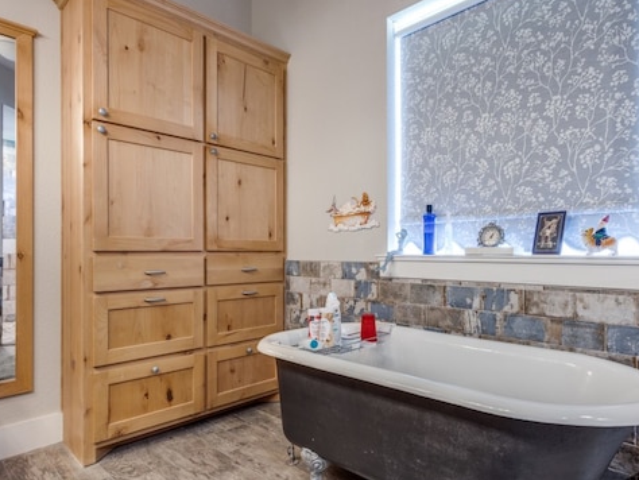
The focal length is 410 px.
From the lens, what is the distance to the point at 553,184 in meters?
1.72

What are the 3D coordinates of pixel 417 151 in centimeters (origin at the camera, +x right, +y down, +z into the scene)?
(54, -48, 225)

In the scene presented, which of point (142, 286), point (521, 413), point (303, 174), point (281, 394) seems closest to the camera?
point (521, 413)

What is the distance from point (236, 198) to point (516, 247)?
63.8 inches

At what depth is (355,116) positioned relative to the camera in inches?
96.9

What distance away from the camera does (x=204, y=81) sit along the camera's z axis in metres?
2.43

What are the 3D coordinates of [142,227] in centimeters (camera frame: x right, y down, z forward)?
(-89, -6, 215)

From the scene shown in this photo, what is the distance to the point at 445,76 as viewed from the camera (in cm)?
213

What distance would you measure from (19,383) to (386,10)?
2.75 metres

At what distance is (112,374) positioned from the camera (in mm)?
2011

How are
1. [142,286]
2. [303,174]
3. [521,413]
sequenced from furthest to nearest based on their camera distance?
1. [303,174]
2. [142,286]
3. [521,413]

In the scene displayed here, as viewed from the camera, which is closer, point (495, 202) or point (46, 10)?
point (495, 202)

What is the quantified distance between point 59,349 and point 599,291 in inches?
103

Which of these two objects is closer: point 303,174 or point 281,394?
point 281,394

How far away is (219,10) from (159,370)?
2.46m

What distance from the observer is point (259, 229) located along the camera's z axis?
268 centimetres

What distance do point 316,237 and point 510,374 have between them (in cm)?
146

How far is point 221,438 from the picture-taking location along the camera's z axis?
2.18 metres

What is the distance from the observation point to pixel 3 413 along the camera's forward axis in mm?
2093

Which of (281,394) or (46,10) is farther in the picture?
(46,10)

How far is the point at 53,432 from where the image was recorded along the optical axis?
2.20 m

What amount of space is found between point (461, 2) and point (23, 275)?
2.59m

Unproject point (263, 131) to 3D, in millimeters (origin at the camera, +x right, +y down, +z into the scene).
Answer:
(-352, -695, 2737)
